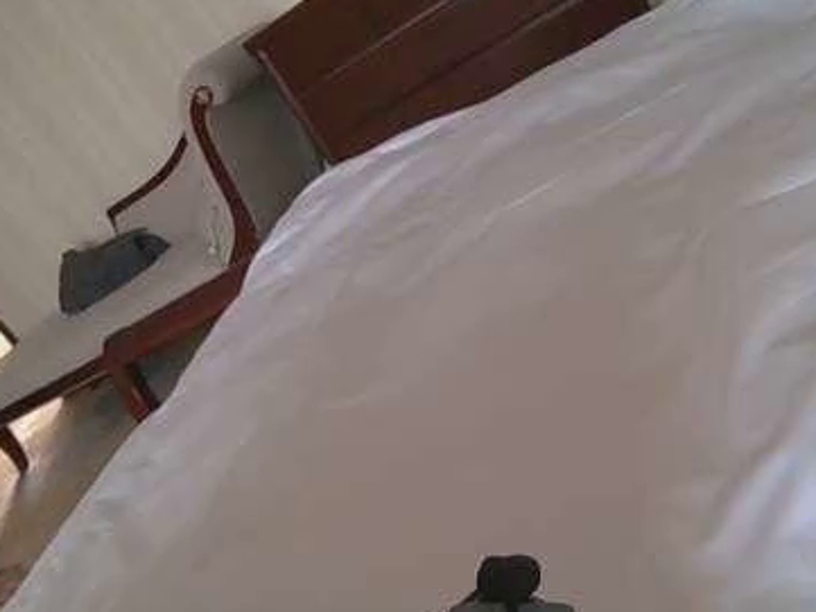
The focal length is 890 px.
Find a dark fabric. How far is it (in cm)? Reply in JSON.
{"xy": [96, 272], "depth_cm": 357.0}
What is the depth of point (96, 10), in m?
3.307
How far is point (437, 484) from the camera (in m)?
0.547
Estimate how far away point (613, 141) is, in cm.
85.8
